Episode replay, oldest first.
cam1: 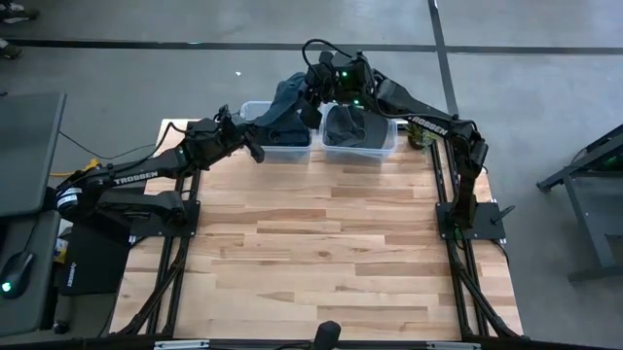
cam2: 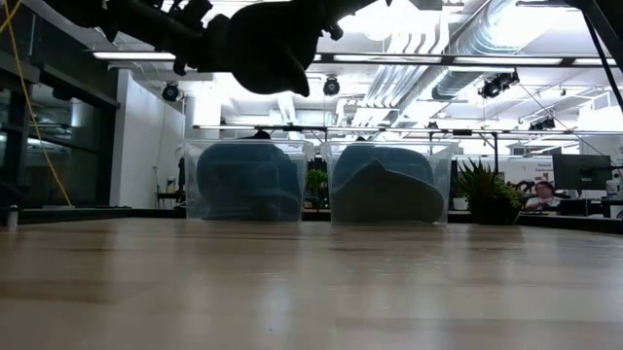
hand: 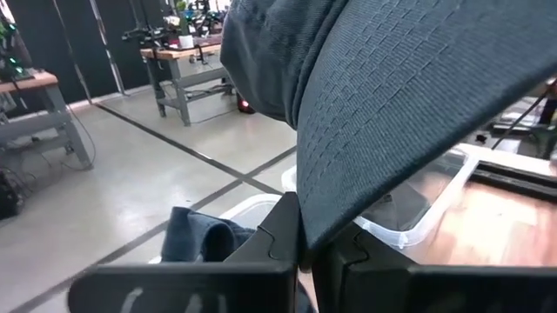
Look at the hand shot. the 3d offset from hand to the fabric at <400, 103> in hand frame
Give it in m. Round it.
0.02 m right; 0.04 m up; 0.03 m back
